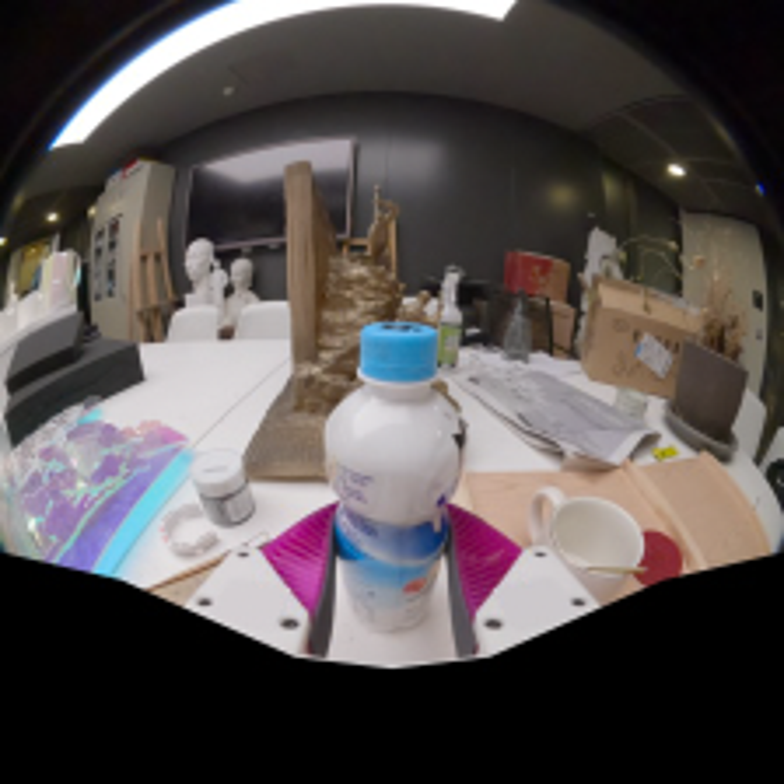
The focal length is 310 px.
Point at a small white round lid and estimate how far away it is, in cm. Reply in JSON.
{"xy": [218, 470], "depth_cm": 24.0}
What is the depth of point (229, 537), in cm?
23.7
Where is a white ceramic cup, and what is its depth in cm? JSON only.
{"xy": [582, 533], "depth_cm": 20.0}
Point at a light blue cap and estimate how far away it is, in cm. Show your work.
Location: (400, 351)
Endpoints: (362, 351), (435, 351)
Apparent span = 435 - 362 = 73 px
True span ~ 2.4 cm
Distance from the camera = focal length * true span / apparent span = 310 * 2.4 / 73 = 10.2 cm
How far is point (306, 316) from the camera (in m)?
0.399
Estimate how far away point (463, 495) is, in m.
0.296
